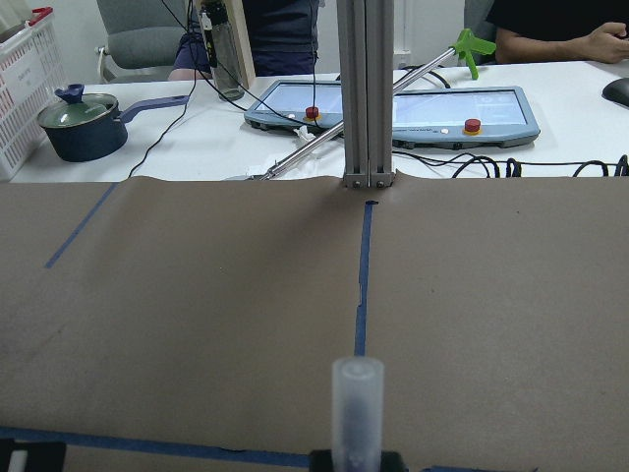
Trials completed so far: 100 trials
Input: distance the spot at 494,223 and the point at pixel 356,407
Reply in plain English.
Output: Somewhere around 47.0 cm.
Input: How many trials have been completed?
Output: 100 trials have been completed so far.
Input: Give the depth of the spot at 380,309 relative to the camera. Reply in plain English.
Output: Somewhere near 46.9 cm.
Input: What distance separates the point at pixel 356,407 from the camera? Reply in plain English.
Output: Roughly 13.7 cm.
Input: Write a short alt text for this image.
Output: Brown work surface with blue tape lines in front of a white table of equipment.
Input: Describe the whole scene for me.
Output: A brown work surface marked with strips of blue tape fills the foreground, with a pale, translucent cylindrical tip at the bottom of the view. Behind it is a white table holding a lidded pot, black cables and two tablet-like control panels with red buttons. A metal post stands in the middle, and parts of people are visible at the back.
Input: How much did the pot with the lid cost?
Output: The photo can't show what the pot cost, so I can't tell.
